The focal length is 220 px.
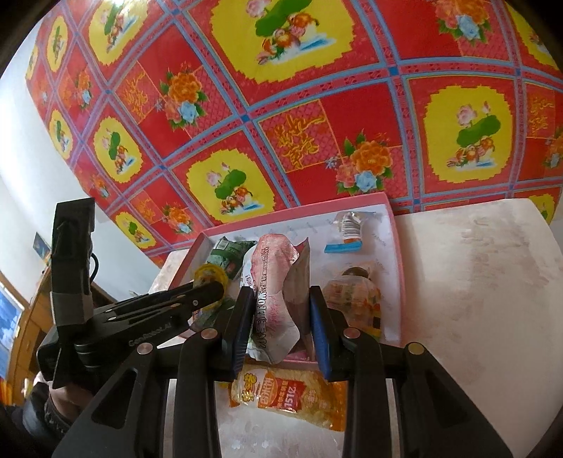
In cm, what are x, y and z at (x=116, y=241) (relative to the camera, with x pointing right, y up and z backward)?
(-49.0, -1.7, -50.1)

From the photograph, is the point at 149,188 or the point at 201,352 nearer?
the point at 201,352

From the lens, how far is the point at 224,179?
0.849ft

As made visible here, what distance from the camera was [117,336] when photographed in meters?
0.088

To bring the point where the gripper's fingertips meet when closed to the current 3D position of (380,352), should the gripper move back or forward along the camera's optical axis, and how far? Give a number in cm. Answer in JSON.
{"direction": "back", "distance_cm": 6.6}

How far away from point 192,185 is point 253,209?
3.68 inches

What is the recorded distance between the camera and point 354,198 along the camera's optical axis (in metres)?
0.232

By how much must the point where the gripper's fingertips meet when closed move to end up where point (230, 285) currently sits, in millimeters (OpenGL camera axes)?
(-65, -25, -128)

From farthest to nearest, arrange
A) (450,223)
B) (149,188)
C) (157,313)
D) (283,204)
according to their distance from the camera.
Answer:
(149,188) > (283,204) > (450,223) > (157,313)

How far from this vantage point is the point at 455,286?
0.459 feet

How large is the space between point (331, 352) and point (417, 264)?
15.5 cm

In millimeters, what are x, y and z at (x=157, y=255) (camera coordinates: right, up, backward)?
(-302, -47, -459)

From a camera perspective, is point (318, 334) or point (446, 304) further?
point (446, 304)

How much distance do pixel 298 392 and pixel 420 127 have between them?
24.5cm

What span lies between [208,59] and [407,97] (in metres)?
0.187

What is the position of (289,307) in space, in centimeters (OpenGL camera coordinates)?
(0.4, -3.5, -10.1)

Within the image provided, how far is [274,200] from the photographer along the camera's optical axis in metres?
0.267

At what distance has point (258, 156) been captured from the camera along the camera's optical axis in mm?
226

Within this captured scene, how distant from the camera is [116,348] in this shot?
84mm

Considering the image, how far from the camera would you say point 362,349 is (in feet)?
0.216

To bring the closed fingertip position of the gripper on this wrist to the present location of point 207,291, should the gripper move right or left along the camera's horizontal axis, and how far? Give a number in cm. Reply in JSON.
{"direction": "left", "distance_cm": 6.8}

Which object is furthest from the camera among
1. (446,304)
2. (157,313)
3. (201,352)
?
(446,304)

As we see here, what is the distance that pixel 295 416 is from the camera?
120 mm

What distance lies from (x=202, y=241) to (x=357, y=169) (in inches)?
10.12

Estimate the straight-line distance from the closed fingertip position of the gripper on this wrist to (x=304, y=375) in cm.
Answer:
7.0

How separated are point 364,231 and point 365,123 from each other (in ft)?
0.383
